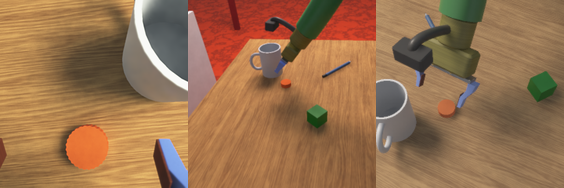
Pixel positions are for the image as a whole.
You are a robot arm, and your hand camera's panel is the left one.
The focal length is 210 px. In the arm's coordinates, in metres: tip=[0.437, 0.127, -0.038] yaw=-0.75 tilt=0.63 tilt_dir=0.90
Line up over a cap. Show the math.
Cap: at (87, 146)
Going straight down, the gripper lands at: (90, 131)
Error right in the image: about -0.003 m
Error up in the image: about -0.012 m
Image right, in the arm's axes = (cos(yaw), sin(yaw)) = (cos(-0.75), sin(-0.75)) = (0.732, -0.682)
Image up, in the arm's axes = (-sin(yaw), cos(yaw)) = (0.682, 0.732)
Move = error right * image right + error up * image up = -0.003 * (0.732, -0.682) + (-0.012) * (0.682, 0.732) = (-0.010, -0.007) m
Goal = tip + move = (0.437, 0.127) + (-0.010, -0.007) = (0.427, 0.120) m
Distance to move = sqrt((-0.010)^2 + (-0.007)^2) = 0.012 m
Already lined up (within 0.02 m)? 0.012 < 0.02, so yes
